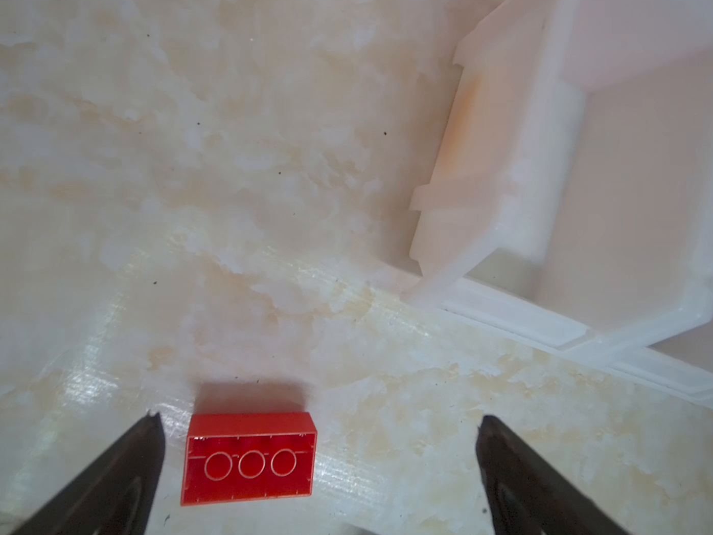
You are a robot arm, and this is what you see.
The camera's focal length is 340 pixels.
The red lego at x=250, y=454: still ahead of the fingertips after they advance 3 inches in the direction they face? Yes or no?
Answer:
no
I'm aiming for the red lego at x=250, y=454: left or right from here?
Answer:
To center on the red lego at x=250, y=454, the arm must translate left.
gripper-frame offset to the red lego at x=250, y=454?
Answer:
In the gripper frame, the offset from the fingertips to the red lego at x=250, y=454 is 1.3 inches left, 3.3 inches down and 1.9 inches forward.
